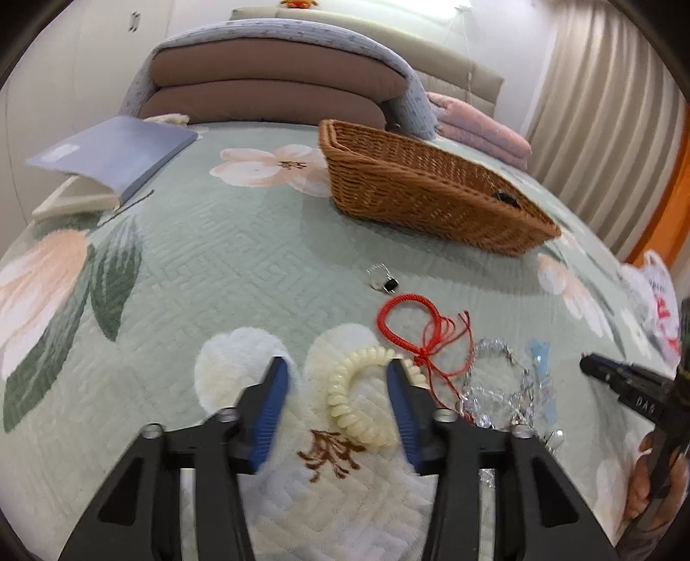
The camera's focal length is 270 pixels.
What is the depth value of the spot at (539, 358)?
Approx. 6.5 inches
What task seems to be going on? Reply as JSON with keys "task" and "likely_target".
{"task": "picking up small accessories from a bed, perhaps to put them in the basket", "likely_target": "cream coiled hair tie"}
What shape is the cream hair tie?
a coiled ring
Estimate depth: pixel (331, 137).
Approx. 8.1 inches
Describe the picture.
Seen from a gripper camera, a bed with a floral cover holds a wicker basket, a blue folder, folded bedding and a few small accessories, including a red cord bracelet and a cream coiled hair tie, while a hand holds another gripper at the right.
How distant is pixel (523, 383) from the black stone at (384, 278)?
Approx. 5.1 inches
